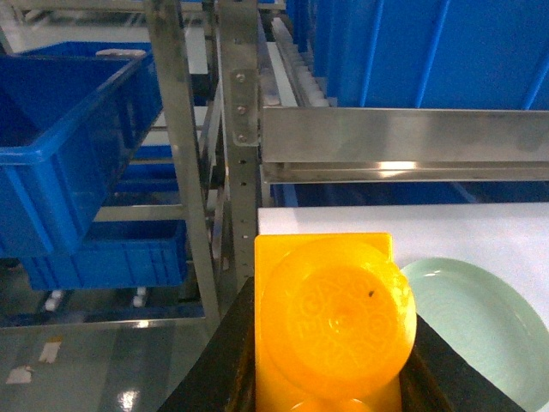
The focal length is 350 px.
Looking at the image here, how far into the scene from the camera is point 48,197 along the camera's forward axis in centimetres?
43.4

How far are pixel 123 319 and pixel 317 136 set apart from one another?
76.4 cm

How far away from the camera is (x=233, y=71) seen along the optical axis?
0.446 meters

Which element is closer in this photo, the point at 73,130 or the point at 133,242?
the point at 73,130

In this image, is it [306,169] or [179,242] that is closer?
[306,169]

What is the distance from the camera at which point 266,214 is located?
1.750ft

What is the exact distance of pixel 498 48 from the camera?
1.160 ft

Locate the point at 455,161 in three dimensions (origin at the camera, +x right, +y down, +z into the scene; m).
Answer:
(0.214, -0.065, 0.439)

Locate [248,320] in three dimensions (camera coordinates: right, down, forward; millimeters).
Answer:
(-8, 23, 76)

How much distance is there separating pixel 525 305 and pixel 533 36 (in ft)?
0.948

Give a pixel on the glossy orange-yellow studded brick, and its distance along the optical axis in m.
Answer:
(330, 322), 0.065 m

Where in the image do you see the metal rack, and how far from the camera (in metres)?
[184,172], 0.558 metres

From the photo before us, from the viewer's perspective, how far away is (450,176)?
0.449m

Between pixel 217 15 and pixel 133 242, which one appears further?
pixel 133 242

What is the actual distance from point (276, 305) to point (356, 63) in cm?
34.2

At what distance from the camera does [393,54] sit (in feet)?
1.148

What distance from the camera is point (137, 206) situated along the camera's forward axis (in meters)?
0.610

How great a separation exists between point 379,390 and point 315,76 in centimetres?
48.1

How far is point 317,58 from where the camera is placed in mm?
468
